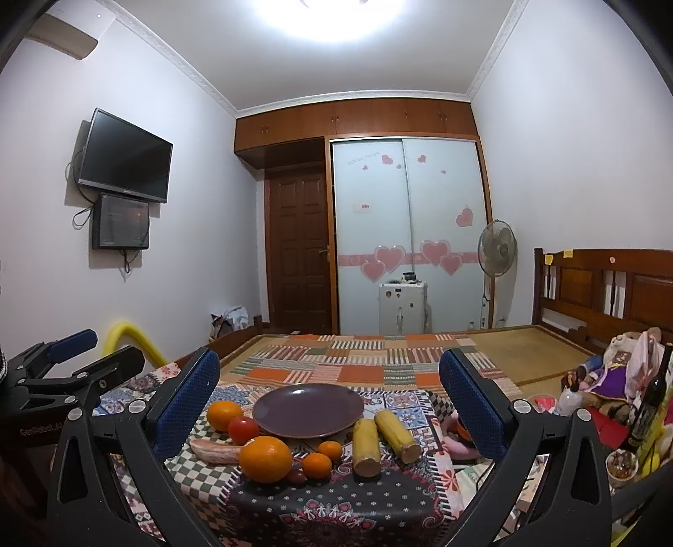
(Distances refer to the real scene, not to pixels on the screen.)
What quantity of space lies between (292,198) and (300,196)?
10.3 cm

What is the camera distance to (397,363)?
3.578ft

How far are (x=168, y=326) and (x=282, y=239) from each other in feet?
6.039

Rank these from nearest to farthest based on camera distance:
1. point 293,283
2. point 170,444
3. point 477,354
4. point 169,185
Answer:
point 170,444
point 477,354
point 169,185
point 293,283

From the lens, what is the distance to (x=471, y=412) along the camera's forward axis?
0.260 feet

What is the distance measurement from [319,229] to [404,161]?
4.103 ft

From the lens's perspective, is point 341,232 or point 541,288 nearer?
point 541,288

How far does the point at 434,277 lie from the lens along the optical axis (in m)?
2.226

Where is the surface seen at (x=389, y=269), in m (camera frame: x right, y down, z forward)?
(0.543, -0.093, 2.310)

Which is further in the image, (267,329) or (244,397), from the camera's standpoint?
(267,329)

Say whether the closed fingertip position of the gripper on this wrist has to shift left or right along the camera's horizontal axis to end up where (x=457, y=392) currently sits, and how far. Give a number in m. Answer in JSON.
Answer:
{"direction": "right", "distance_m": 0.053}

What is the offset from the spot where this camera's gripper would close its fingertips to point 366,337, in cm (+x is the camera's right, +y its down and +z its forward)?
(22.5, 30.8, 138.7)

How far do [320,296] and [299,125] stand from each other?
191.5 centimetres

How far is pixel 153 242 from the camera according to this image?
1.415m

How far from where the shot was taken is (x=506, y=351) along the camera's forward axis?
102.6 centimetres

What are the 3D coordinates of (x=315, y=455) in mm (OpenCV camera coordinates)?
(-17, 221, 272)

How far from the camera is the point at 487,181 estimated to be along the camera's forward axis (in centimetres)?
203.4

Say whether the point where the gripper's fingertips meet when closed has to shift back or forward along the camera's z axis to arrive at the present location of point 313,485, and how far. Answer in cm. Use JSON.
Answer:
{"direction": "forward", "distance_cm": 11.6}

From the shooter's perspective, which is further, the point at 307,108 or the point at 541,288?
the point at 307,108

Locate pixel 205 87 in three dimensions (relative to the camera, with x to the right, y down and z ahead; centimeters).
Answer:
(-114.4, -177.2, 170.9)

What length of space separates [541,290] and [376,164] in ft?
5.863

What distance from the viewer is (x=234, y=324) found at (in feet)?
6.725

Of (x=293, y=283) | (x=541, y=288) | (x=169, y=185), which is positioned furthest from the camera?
(x=293, y=283)

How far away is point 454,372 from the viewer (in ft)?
0.320

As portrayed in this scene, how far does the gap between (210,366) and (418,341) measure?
1412mm

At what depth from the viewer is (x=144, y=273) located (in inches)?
52.40

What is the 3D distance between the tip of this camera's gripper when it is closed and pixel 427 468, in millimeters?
278
